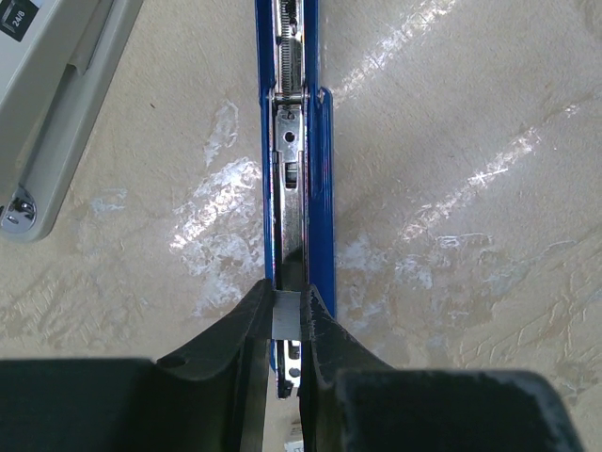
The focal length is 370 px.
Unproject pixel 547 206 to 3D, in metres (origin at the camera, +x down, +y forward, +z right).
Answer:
(-0.010, 0.168, 0.111)

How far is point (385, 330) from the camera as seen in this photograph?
193 mm

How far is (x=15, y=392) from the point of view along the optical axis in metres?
0.031

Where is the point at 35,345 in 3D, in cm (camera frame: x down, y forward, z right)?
(7.2, 22.4, -16.8)

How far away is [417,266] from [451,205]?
0.110 ft

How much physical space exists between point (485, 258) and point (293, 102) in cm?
11.7

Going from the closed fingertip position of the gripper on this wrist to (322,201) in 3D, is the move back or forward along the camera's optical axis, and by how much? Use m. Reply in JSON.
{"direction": "forward", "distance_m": 0.023}

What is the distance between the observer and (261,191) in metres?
0.183

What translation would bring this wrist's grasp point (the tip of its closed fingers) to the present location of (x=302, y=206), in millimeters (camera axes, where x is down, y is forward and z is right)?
(-34, 6, 6)

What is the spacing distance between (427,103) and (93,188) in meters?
0.174

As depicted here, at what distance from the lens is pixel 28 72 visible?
143 millimetres

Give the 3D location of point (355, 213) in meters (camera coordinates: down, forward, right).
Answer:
(-0.008, 0.180, 0.023)

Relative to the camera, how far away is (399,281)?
18.6cm

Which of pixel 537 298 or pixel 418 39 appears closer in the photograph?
pixel 418 39

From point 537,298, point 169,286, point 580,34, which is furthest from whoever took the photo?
point 169,286

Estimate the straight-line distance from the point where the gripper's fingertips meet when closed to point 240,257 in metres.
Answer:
0.053

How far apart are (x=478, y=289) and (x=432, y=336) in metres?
0.034

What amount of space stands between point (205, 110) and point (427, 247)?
0.127 metres

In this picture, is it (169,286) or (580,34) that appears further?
(169,286)

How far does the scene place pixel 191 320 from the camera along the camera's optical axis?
20.6 cm

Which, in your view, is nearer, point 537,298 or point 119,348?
point 537,298

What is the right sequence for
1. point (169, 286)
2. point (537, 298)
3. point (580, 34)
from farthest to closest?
point (169, 286), point (537, 298), point (580, 34)

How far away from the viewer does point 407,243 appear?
0.592ft

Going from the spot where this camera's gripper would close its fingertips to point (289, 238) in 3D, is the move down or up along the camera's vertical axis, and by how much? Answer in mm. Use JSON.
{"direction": "up", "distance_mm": 20}

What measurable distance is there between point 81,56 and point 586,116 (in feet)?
0.735

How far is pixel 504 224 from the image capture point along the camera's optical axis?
17.2cm

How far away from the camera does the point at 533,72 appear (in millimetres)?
155
